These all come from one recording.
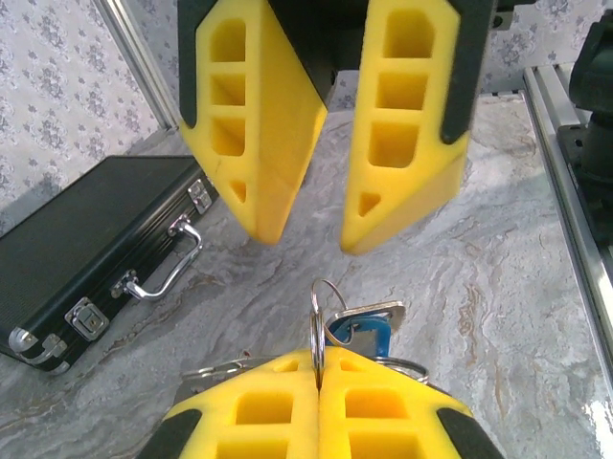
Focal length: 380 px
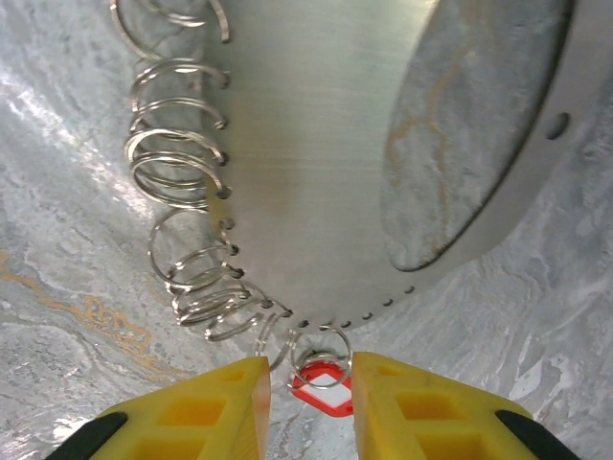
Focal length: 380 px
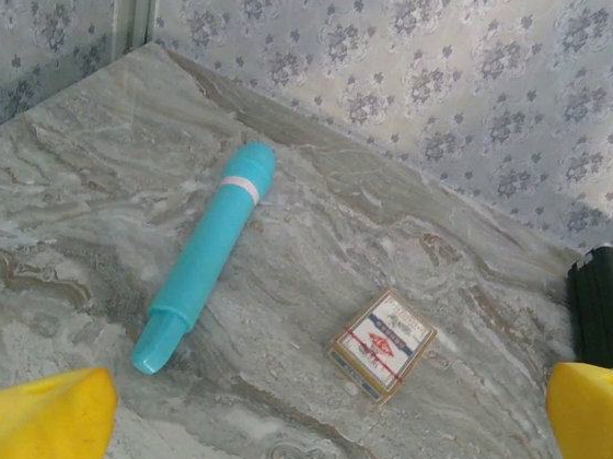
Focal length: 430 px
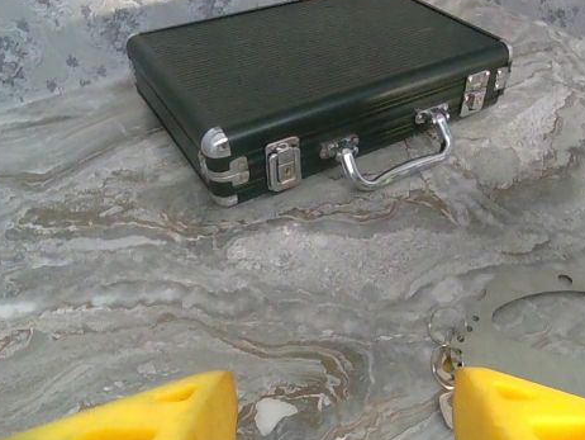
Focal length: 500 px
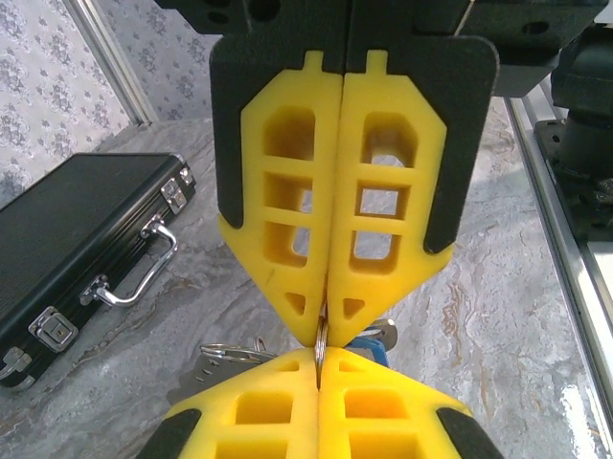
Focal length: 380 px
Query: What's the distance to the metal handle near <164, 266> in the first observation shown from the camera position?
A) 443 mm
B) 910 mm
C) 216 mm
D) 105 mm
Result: A
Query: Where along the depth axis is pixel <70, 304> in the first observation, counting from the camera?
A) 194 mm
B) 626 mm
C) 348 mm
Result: C
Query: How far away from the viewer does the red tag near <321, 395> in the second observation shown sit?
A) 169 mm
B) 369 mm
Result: A
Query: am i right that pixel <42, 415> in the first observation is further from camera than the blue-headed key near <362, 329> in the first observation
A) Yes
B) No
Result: A
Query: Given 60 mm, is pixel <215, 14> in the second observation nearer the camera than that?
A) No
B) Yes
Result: A
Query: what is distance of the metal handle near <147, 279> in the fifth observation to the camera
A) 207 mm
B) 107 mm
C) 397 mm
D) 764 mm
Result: C
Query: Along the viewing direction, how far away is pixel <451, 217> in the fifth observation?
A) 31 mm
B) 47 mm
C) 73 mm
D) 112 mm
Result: C
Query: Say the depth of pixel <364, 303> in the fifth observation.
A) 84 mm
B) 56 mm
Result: A
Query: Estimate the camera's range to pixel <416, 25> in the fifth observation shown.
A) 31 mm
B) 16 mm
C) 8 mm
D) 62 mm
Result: D
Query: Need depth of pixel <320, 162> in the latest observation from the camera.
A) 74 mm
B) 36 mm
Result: A
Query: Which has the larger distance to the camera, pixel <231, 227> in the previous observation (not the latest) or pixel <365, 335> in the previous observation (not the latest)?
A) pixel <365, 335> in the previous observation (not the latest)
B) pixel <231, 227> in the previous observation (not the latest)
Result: B
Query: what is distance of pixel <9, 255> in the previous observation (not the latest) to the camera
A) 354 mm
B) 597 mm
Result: A
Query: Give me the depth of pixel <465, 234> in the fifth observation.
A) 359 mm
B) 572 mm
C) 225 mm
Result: A
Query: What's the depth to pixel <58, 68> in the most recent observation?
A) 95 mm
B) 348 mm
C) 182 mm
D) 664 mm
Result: D
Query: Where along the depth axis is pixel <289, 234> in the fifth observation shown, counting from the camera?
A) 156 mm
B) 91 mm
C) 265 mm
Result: B
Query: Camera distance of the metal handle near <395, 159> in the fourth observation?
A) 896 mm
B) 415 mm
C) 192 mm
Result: B
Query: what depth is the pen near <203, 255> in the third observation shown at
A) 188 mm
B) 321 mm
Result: B
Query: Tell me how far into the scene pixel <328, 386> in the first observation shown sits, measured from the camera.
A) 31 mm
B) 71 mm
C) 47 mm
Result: B
